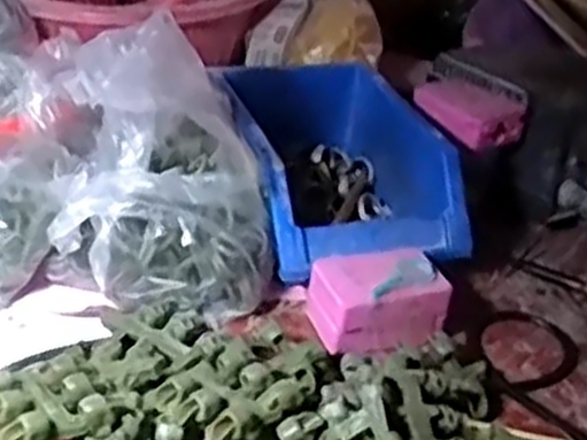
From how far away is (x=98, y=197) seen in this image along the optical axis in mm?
495

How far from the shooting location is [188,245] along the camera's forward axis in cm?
49.0

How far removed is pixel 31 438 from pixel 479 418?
219 mm

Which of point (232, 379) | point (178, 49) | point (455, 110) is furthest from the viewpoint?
point (455, 110)

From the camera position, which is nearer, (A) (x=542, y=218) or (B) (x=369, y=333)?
(B) (x=369, y=333)

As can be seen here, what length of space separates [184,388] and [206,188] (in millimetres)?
116

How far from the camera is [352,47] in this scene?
2.246ft

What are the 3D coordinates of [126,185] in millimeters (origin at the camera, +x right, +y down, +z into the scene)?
(-89, -18, 494)

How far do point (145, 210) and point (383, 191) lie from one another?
21.6cm

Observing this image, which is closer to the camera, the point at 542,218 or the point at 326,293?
the point at 326,293

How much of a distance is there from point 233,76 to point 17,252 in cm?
20.7

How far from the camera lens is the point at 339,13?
0.674 metres

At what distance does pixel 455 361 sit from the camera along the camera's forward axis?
19.39 inches

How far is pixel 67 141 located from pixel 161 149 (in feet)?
0.188

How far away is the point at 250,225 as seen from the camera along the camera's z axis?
0.505 meters

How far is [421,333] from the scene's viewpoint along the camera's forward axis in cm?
51.3

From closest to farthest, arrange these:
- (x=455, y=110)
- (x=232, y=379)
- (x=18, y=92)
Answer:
(x=232, y=379), (x=18, y=92), (x=455, y=110)

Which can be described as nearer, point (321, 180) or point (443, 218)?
point (443, 218)

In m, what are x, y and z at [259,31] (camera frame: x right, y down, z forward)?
(-0.027, -0.145, 0.724)

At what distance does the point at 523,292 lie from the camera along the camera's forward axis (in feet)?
1.895

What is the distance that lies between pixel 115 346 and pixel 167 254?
0.211 feet

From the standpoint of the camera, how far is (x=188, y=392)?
42.2 centimetres

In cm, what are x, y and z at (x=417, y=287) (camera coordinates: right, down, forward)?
(6.6, 3.6, 48.9)
